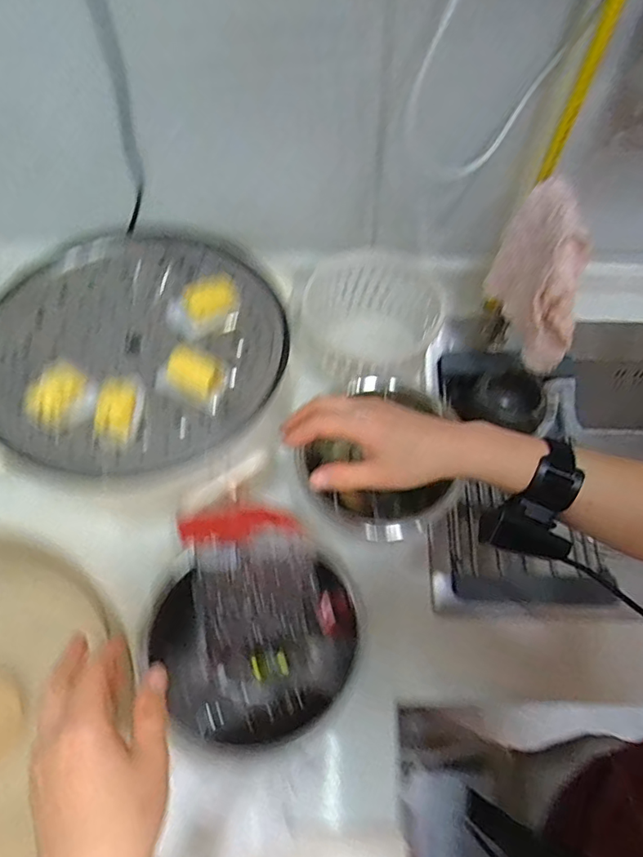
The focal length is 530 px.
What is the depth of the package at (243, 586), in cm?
58.5
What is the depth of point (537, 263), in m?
0.62
